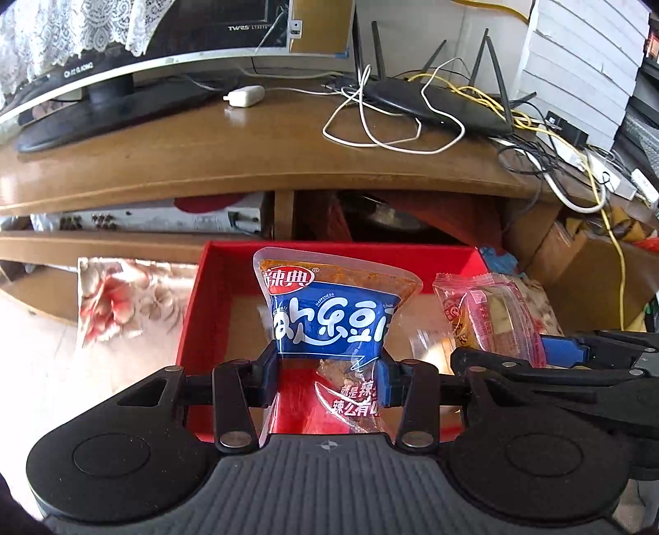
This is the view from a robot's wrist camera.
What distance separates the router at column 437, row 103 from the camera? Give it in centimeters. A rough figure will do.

38 centimeters

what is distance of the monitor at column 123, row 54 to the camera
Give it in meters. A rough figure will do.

0.30 meters

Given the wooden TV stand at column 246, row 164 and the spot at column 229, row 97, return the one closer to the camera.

the wooden TV stand at column 246, row 164

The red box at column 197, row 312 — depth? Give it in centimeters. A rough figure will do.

24 centimeters

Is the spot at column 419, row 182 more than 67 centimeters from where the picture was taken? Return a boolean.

false

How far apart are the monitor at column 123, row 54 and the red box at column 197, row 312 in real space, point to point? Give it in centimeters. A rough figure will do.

44 centimeters

